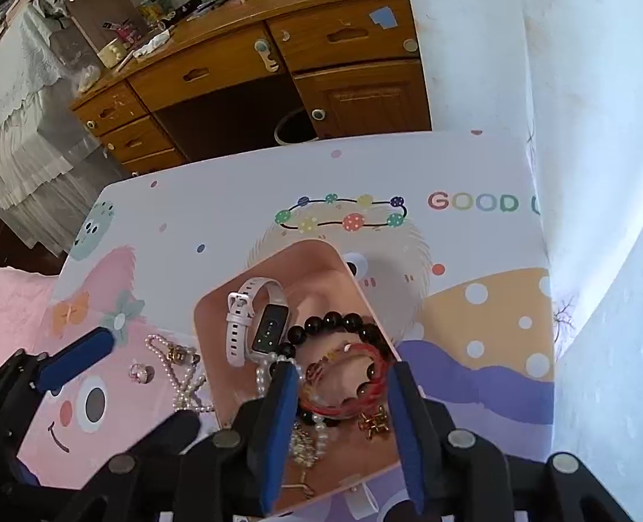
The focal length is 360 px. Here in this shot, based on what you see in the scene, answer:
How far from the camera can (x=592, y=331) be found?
12.1 cm

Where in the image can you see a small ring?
(141,373)

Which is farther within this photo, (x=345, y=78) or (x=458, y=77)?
(x=345, y=78)

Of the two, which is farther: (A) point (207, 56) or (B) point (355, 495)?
(A) point (207, 56)

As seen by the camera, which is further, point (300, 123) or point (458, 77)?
point (300, 123)

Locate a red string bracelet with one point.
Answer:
[352,384]

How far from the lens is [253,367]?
26.9cm

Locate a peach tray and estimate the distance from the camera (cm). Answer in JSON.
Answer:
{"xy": [316, 268], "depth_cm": 29.5}

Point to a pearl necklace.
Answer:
(181, 378)

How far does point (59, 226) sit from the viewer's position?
1466 millimetres

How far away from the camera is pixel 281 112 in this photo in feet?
4.213

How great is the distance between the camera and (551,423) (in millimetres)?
182

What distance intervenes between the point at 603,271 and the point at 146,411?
1.366ft

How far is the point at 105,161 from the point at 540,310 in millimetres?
1509

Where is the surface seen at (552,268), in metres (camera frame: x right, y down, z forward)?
(0.181, 0.004, 0.237)

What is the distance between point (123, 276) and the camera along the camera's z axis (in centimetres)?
40.7

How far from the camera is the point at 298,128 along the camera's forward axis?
1.202 m

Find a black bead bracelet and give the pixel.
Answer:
(334, 323)

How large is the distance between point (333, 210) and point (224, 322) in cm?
14.6

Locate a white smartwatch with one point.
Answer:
[257, 323]

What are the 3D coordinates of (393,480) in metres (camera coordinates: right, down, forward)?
(0.047, 0.147, 0.202)

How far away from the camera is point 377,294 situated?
0.279 m

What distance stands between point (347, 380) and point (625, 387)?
7.63 inches
